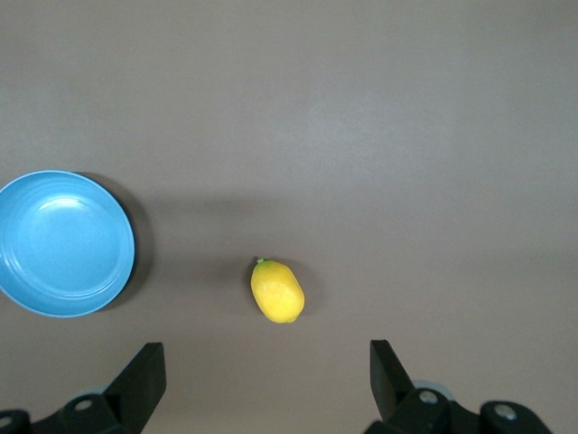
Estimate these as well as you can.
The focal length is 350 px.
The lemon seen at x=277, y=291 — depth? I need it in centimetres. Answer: 43.6 centimetres.
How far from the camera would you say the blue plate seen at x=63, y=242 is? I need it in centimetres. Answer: 47.5 centimetres.
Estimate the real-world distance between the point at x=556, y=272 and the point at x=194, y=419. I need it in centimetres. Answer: 57.6 centimetres.
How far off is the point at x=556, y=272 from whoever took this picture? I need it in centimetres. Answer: 49.9 centimetres.
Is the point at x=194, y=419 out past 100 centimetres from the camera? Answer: No.
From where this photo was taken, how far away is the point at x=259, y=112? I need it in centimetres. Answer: 46.1 centimetres.
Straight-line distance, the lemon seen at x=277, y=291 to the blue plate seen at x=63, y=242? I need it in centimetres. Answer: 30.3 centimetres.
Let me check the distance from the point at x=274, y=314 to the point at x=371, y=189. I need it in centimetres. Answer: 21.1 centimetres.
